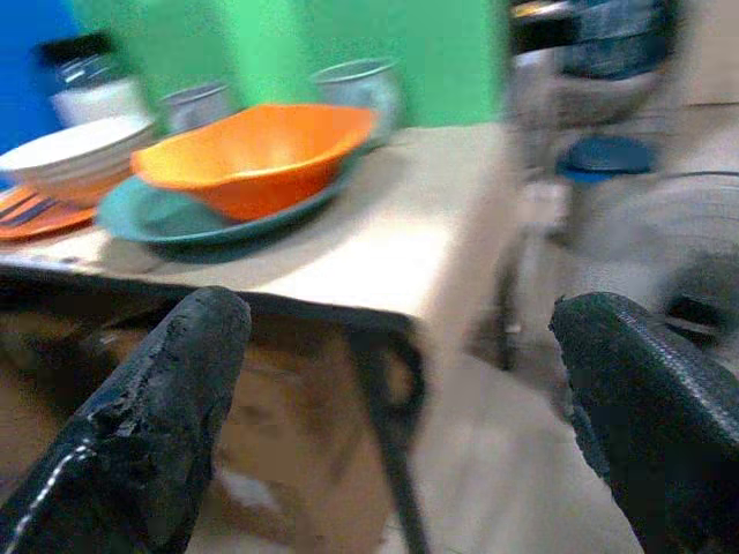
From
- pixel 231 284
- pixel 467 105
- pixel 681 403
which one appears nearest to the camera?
pixel 681 403

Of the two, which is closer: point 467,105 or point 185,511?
point 185,511

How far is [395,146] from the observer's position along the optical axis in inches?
19.42

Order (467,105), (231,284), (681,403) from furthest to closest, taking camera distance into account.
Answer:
(467,105), (231,284), (681,403)

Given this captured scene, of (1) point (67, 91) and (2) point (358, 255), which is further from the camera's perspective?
(1) point (67, 91)

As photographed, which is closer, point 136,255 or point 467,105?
point 136,255

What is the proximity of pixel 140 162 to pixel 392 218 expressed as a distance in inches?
7.86

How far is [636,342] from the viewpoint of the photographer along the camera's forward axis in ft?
0.242

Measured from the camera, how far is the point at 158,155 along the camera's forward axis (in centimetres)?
38.7

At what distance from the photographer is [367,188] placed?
0.414m

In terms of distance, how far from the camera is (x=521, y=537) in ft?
2.578

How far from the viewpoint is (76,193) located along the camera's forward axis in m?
0.478

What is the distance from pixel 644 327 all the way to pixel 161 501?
0.254 feet

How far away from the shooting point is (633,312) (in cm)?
8.1

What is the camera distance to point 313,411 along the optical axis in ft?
1.784

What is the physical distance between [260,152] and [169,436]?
0.422 meters

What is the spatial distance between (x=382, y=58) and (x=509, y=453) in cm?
75.0

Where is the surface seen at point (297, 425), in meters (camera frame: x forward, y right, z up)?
(0.559, -0.087, -0.182)

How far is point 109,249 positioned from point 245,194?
0.155m

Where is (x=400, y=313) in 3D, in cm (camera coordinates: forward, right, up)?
(25.5, 1.6, -2.2)

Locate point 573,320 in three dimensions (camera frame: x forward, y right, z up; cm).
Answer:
(9.1, 4.0, -0.9)

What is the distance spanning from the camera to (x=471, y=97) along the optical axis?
50.8 centimetres
